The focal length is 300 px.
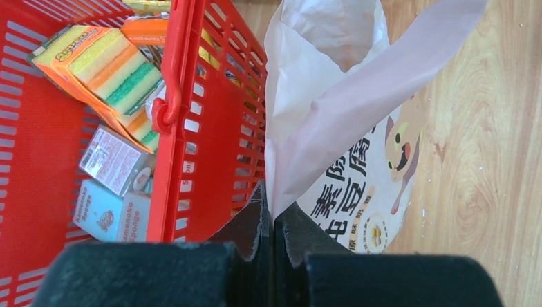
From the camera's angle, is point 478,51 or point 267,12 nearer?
point 478,51

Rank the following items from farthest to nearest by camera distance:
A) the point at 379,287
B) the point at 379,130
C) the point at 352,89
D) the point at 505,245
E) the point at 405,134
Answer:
the point at 505,245
the point at 405,134
the point at 379,130
the point at 352,89
the point at 379,287

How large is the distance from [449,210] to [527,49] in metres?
0.195

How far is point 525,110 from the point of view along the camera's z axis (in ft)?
1.025

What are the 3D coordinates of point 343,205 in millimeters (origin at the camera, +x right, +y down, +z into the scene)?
(50, 36, 204)

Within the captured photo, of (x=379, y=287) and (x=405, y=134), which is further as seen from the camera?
(x=405, y=134)

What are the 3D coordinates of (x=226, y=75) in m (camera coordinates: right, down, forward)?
(-0.046, -0.080, 0.307)

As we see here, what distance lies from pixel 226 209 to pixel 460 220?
0.259 meters

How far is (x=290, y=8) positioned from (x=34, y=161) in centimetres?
39.5

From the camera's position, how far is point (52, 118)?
39.6 cm

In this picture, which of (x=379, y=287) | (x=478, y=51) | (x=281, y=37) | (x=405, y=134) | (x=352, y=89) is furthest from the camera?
(x=478, y=51)

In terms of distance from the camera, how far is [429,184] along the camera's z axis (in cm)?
34.4

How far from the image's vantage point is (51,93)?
0.393 metres

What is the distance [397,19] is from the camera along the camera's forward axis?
37.5 centimetres

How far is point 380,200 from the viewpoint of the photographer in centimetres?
24.3

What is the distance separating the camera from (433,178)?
0.343 m

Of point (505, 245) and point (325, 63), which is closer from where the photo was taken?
point (325, 63)

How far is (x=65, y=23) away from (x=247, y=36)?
0.253 metres

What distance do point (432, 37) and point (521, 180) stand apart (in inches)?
11.44

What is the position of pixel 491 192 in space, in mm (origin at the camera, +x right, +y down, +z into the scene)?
(240, 43, 318)

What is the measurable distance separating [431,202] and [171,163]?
29.4cm

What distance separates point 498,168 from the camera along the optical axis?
31.8 cm

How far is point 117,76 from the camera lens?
1.081 ft
